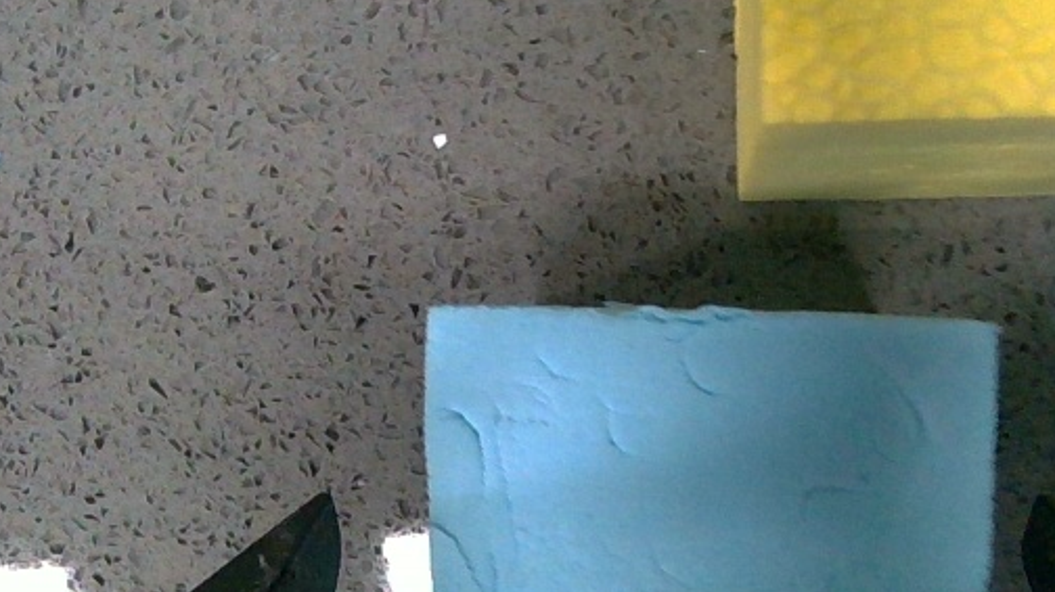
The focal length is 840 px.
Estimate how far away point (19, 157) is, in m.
0.152
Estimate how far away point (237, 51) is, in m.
0.146
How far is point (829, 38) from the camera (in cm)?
7.3
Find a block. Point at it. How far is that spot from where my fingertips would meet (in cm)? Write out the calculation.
Where the fingertips would meet: at (663, 517), depth ≈ 10.0 cm
Block: at (710, 519), depth ≈ 8.3 cm
Ahead = object depth - fingertip depth = 8.3 - 10.0 = -1.7 cm
Right of the fingertips ≈ 0.3 cm
Down from the fingertips ≈ -0.4 cm
Total distance = √(ahead² + right² + down²) = √((-1.7)² + 0.3² + (-0.4)²) = 1.8 cm
